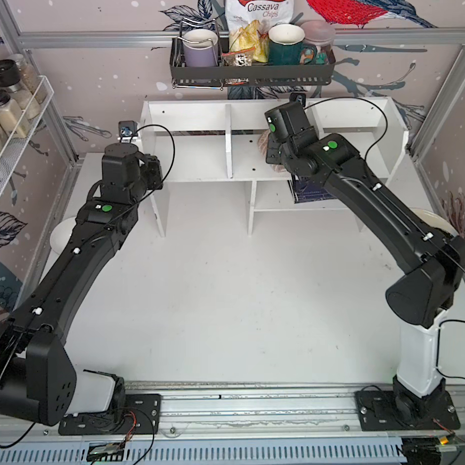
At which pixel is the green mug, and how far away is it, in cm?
(286, 44), 80.7 cm
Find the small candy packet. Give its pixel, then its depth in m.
(243, 58), 0.859 m
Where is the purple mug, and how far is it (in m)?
(199, 44), 0.815 m
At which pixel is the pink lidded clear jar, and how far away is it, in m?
(319, 34), 0.863 m
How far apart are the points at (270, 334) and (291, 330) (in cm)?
5.2
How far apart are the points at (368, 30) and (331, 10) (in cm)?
11.7
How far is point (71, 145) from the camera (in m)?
1.232
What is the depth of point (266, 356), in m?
0.826
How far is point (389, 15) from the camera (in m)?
0.949
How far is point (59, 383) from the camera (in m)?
0.426
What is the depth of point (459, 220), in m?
1.067
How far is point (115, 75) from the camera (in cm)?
106.6
